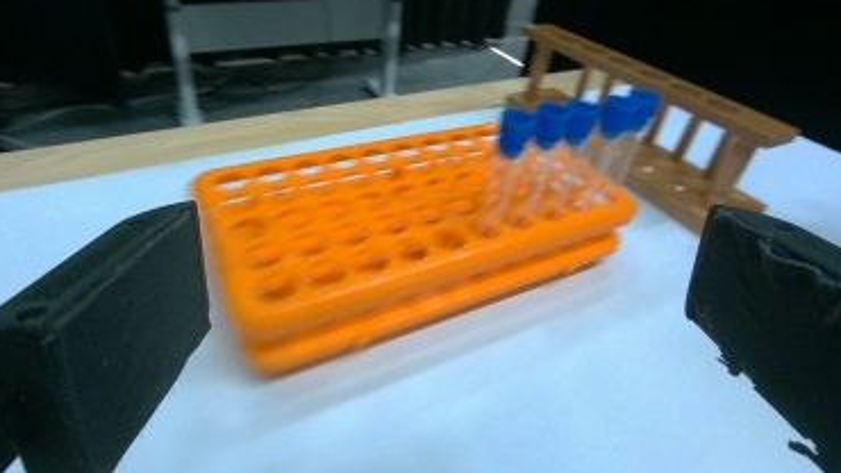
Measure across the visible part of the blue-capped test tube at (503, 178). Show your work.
True size ≈ 6.8 cm
Endpoints: (490, 233), (521, 109)
Size in the image = √((521 - 490)² + (233 - 109)²) = 128 px
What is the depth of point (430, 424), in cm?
22.4
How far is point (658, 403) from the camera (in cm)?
24.3
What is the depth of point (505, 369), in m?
0.252
